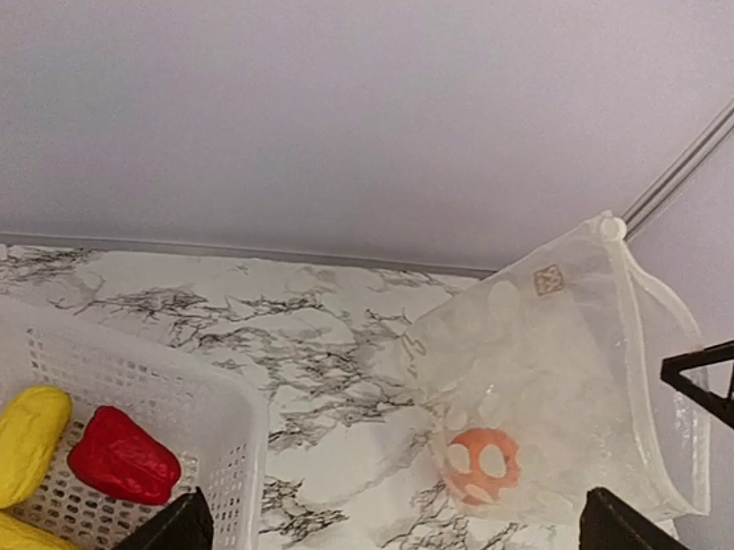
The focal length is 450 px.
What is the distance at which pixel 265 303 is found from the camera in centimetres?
51.7

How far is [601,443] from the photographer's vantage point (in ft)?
0.84

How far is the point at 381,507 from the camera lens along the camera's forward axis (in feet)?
1.35

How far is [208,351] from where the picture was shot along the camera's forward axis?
0.45 metres

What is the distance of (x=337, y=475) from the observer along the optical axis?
1.371ft

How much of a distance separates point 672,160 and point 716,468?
0.53m

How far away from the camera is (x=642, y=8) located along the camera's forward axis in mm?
390

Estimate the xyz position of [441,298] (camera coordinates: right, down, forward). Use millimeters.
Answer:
(109, 34, 649)

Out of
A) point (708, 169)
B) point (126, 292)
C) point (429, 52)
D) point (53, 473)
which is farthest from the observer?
point (708, 169)

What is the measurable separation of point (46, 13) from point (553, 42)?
19.91 inches

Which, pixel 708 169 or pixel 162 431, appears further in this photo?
pixel 708 169

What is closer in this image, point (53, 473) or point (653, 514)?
point (653, 514)

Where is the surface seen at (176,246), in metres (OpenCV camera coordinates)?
(-0.233, -0.036, 0.513)

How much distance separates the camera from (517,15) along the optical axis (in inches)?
15.36

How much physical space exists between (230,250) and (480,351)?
340 mm

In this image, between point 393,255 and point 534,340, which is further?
point 393,255

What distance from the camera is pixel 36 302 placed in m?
0.39

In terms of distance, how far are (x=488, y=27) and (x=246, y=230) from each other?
0.37m

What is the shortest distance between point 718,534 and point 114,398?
0.87 metres

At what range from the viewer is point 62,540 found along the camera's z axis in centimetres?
24.8

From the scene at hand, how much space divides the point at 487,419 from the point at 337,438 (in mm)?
169

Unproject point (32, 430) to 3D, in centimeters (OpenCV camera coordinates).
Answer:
(-26.8, 11.9, 27.2)

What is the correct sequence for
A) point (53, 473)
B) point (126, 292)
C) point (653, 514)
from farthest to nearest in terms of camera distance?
point (126, 292) > point (53, 473) > point (653, 514)
